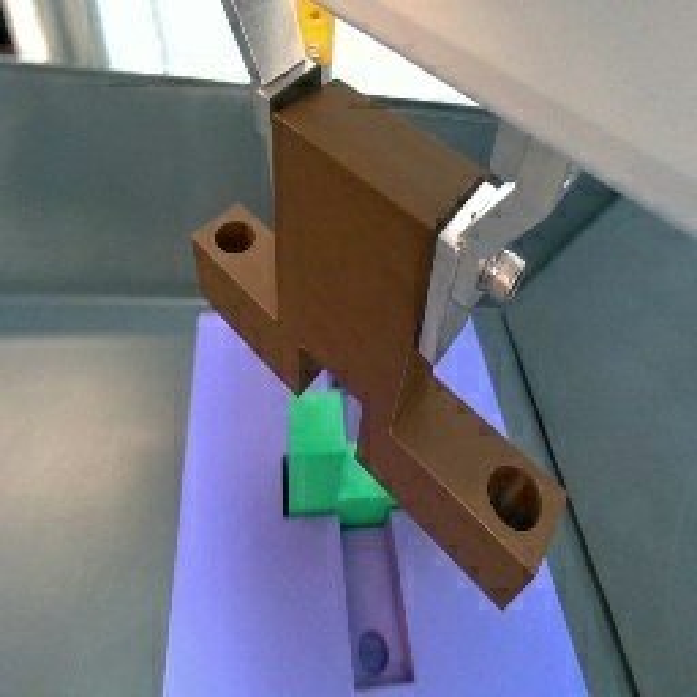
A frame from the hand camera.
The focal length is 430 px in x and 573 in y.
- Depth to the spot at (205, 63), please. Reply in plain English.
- From the viewpoint of this photo, the spot at (205, 63) is 41.6cm away.
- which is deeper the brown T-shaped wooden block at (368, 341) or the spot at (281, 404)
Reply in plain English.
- Looking at the brown T-shaped wooden block at (368, 341) and the spot at (281, 404), the one further back is the spot at (281, 404).
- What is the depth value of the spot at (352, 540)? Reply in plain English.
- The camera sees the spot at (352, 540) at a depth of 28.4cm.
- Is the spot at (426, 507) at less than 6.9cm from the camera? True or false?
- False
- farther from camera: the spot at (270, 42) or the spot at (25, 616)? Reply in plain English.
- Checking the spot at (270, 42) against the spot at (25, 616), the farther from the camera turns out to be the spot at (25, 616).
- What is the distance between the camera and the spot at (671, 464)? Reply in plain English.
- Measured from the camera, the spot at (671, 464) is 31.0cm away.
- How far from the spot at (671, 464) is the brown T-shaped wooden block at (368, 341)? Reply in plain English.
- The brown T-shaped wooden block at (368, 341) and the spot at (671, 464) sit about 29.3cm from each other.
